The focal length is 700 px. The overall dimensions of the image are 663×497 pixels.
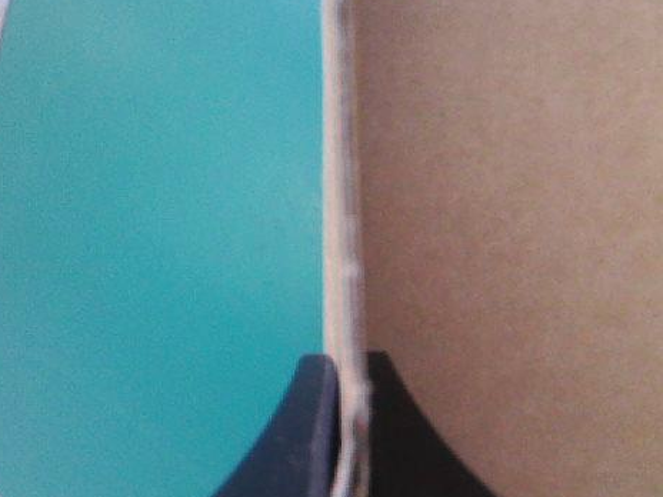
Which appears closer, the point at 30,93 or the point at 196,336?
the point at 196,336

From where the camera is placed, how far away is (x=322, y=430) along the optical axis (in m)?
0.091

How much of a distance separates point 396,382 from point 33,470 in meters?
0.484

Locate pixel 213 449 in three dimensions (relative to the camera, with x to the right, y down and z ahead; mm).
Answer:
(-65, 110, 395)

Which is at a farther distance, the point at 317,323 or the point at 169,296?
the point at 169,296

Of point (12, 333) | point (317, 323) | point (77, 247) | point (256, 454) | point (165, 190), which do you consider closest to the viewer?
point (256, 454)

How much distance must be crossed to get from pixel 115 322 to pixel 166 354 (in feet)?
0.151

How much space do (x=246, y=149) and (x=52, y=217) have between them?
17.4 cm

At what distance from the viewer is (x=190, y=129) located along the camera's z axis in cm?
36.4

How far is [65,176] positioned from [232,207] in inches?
5.47

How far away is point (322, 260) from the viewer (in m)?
0.326

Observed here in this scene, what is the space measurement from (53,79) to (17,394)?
228 mm

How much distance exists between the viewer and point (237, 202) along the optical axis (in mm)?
353

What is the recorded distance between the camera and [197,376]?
1.288ft

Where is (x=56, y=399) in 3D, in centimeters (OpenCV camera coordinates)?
(-18.3, 10.0, 48.1)

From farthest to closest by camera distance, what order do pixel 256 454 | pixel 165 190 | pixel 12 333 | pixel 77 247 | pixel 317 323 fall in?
pixel 12 333, pixel 77 247, pixel 165 190, pixel 317 323, pixel 256 454

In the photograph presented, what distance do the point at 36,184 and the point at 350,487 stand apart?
0.402 metres

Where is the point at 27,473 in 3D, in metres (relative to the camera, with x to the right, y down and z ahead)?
(-0.217, 0.160, 0.519)

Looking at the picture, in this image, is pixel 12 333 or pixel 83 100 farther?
pixel 12 333

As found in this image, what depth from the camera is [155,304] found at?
1.329ft

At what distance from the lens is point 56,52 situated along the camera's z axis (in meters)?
0.419

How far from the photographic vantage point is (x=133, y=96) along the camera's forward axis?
386 mm

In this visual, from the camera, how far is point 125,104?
0.392 m
